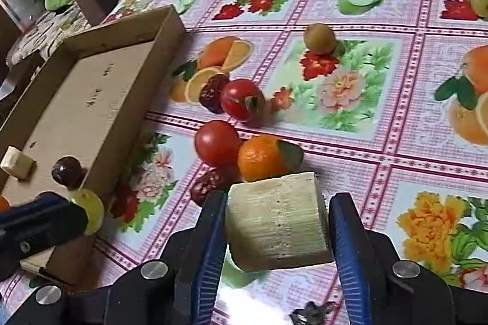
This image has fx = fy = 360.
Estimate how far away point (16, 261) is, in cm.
11.8
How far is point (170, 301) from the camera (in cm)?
6.9
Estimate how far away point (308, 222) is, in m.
0.109
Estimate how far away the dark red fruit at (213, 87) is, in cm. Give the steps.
True size ≈ 3.0 cm
Edge pixels: (210, 111), (216, 74)
Size in the image = √((216 − 210)² + (111 − 74)²) = 37 px
Distance from the camera = focal length × true size ÷ size in the image = 360 × 3.0 ÷ 37 = 29.2 cm
